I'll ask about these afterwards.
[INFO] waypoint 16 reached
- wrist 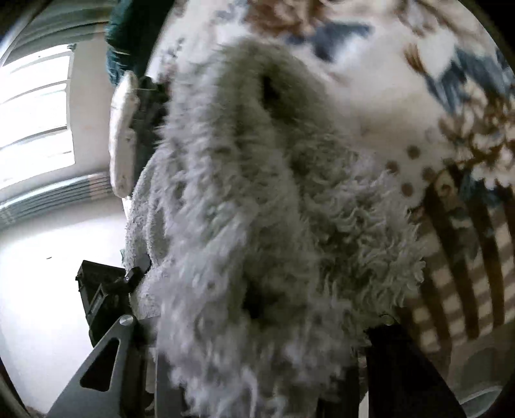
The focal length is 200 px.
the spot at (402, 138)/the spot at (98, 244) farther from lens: the spot at (98, 244)
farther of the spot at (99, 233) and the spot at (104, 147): the spot at (99, 233)
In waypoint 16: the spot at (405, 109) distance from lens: 0.084 m
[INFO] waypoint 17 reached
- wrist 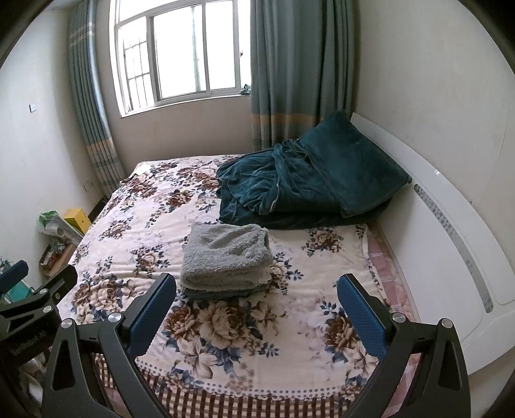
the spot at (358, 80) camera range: 1.199 m
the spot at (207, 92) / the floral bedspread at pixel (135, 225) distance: 1.346 m
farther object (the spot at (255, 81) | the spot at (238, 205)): the spot at (255, 81)
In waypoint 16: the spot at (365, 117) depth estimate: 0.106 m
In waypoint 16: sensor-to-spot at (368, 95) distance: 0.100 m
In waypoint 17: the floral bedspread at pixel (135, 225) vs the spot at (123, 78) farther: the spot at (123, 78)
